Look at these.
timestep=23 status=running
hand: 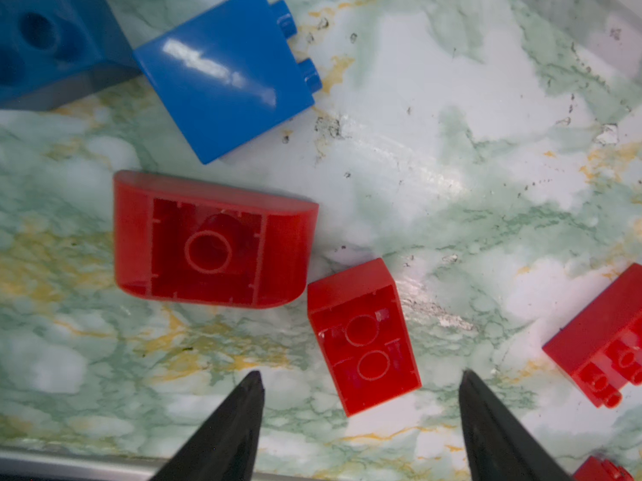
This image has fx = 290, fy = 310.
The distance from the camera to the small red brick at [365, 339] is 111 mm.
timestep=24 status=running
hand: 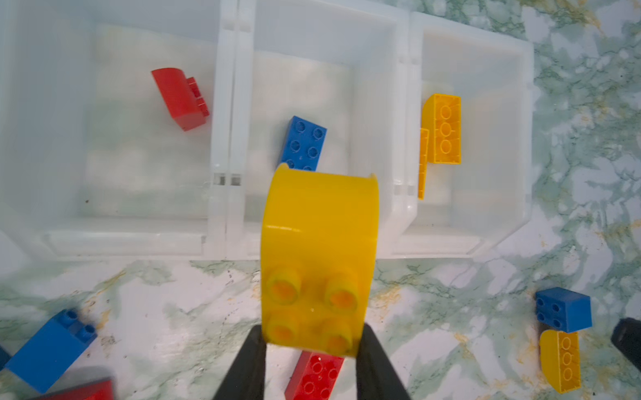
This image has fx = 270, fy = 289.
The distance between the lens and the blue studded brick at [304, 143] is 234 mm.
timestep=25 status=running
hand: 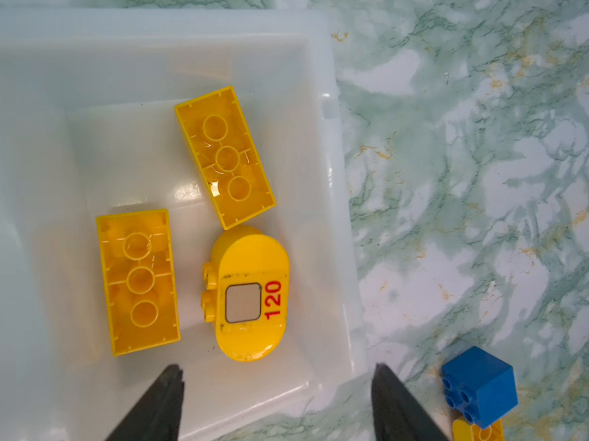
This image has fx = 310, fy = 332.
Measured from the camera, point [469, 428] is 260 mm away.
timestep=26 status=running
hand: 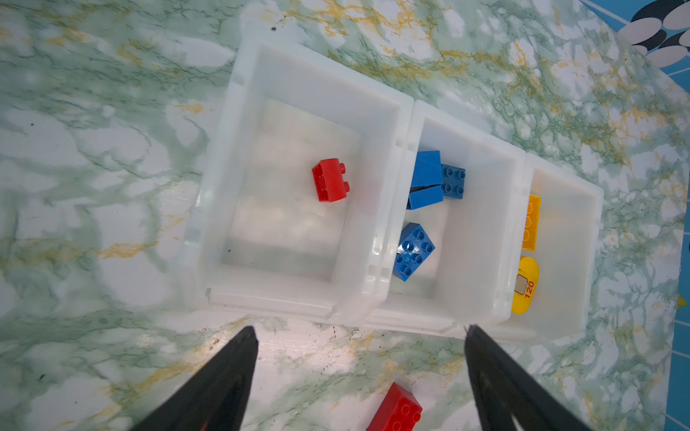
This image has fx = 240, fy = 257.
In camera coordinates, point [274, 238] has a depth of 228 mm.
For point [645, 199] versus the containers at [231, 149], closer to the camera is the containers at [231, 149].
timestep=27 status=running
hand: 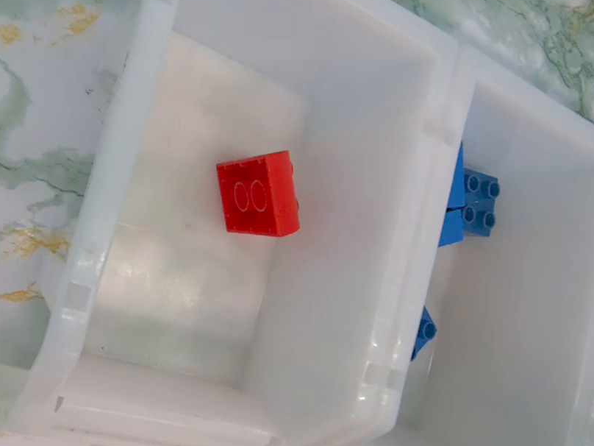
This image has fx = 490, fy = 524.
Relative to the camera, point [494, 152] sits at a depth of 286 mm.
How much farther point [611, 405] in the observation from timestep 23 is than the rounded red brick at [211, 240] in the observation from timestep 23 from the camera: 31 mm.
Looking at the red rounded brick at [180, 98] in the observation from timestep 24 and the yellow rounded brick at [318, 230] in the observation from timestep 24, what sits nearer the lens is the yellow rounded brick.
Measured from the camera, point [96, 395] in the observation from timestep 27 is 167 mm away.
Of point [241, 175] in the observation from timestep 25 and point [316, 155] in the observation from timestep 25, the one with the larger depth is point [241, 175] in the observation from timestep 25.
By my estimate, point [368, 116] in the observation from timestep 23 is 102 mm from the camera.
